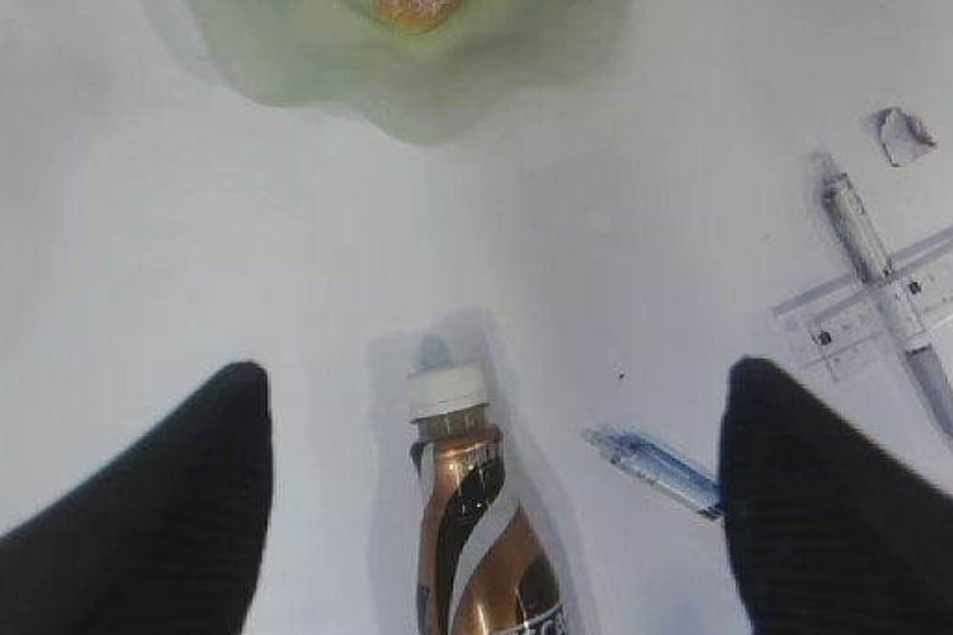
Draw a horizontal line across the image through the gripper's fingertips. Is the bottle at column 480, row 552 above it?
no

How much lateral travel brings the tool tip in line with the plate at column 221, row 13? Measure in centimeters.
left 10.7 centimeters

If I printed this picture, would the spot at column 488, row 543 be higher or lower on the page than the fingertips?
lower

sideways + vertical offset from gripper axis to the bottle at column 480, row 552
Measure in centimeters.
left 0.4 centimeters; down 18.0 centimeters

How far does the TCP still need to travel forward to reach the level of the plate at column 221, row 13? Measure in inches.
10.4 inches

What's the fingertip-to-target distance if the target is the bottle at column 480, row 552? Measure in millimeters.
248 millimeters

